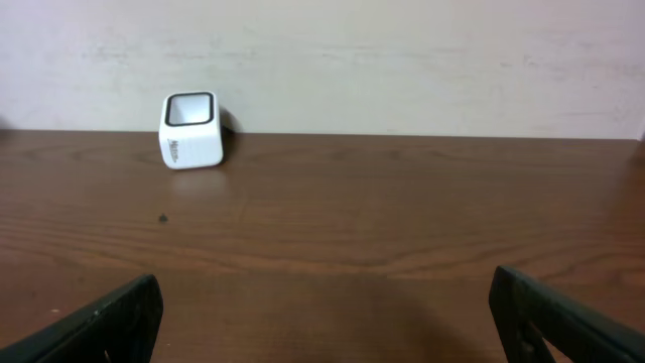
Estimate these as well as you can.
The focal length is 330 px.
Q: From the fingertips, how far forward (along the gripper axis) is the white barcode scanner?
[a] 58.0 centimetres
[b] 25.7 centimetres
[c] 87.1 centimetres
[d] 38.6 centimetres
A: [d] 38.6 centimetres
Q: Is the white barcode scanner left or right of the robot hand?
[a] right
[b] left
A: [b] left
